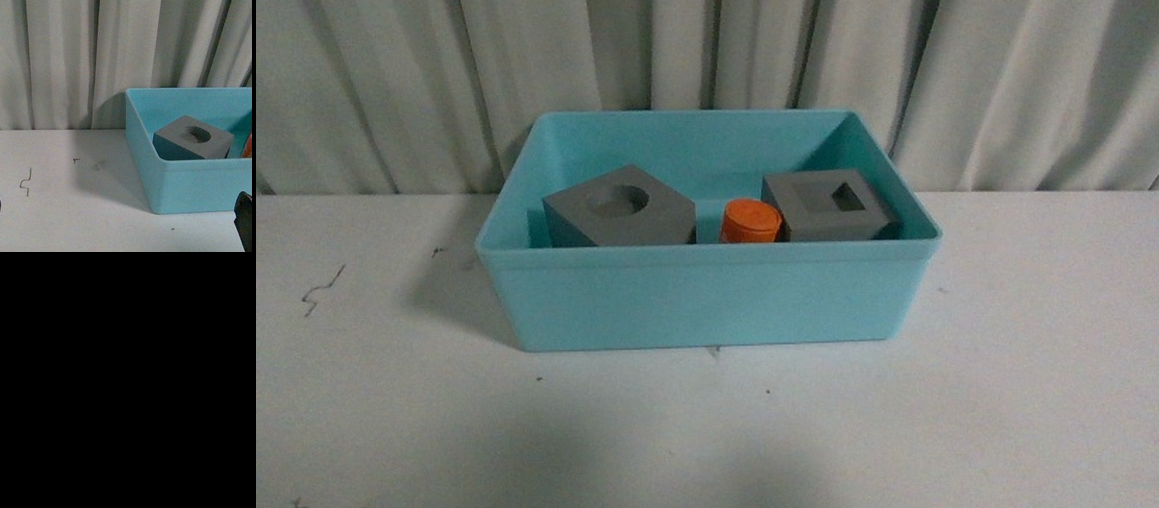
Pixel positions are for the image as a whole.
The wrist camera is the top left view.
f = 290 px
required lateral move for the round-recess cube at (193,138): right
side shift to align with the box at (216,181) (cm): 16.6 right
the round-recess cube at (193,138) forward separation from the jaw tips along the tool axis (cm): 31.8
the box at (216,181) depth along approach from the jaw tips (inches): 8.8
